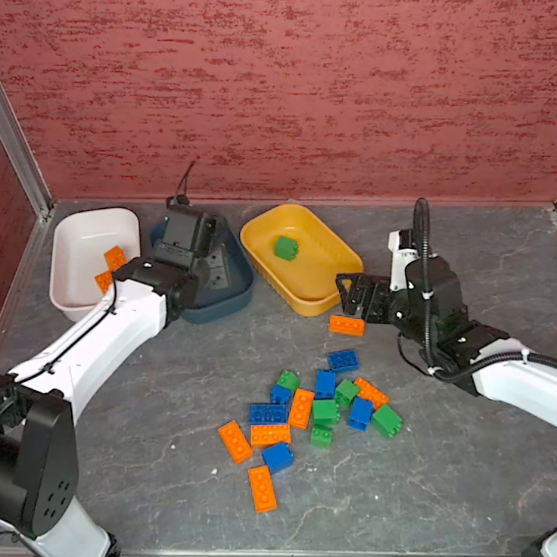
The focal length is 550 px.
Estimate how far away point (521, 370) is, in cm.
58.7
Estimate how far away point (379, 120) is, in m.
1.092
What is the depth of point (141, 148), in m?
1.159
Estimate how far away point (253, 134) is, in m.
1.121
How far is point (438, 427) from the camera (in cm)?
91.9
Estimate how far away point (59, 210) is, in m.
1.252
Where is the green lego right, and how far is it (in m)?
(386, 418), 0.899 m
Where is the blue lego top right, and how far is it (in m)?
(340, 361), 0.975 m
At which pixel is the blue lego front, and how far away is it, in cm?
(280, 457), 87.8 cm
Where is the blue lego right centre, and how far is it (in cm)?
(359, 419), 89.6 cm
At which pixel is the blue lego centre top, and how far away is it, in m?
(325, 383), 0.948 m
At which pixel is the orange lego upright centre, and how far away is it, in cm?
(303, 398), 94.2 cm
